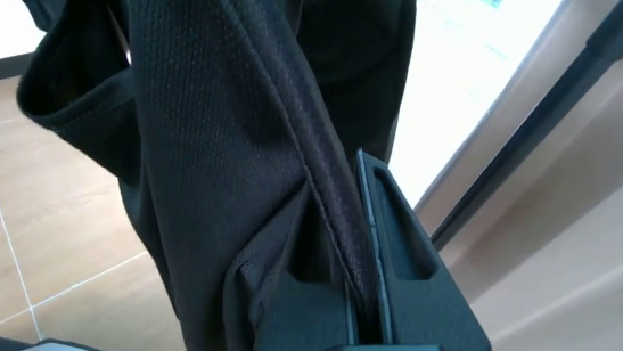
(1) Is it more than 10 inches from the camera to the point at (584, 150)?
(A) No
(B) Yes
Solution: B
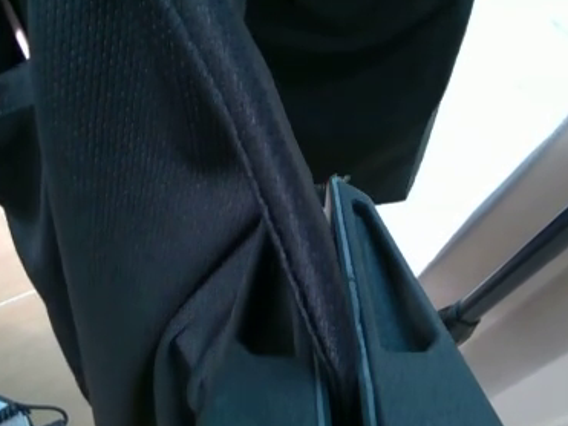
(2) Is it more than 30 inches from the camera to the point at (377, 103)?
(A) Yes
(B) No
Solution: B
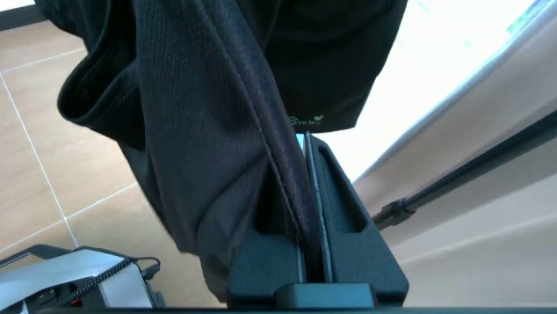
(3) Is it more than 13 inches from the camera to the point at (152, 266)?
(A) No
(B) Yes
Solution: B
